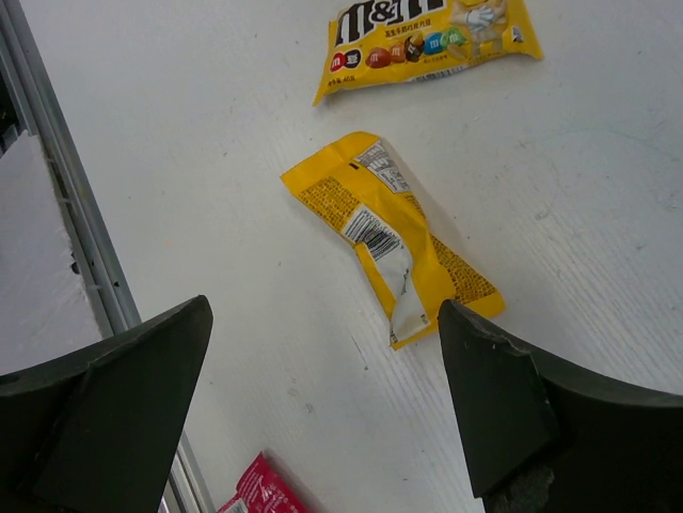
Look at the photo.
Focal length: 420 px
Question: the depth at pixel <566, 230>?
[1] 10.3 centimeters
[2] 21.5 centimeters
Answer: [2] 21.5 centimeters

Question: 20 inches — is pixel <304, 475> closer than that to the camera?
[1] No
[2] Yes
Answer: [2] Yes

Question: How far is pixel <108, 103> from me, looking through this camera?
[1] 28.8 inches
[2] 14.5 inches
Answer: [2] 14.5 inches

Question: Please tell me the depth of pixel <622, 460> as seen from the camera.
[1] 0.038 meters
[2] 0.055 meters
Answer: [2] 0.055 meters

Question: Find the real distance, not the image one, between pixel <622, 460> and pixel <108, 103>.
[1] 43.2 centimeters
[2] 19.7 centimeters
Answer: [1] 43.2 centimeters

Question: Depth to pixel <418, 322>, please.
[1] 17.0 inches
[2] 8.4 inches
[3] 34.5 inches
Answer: [2] 8.4 inches

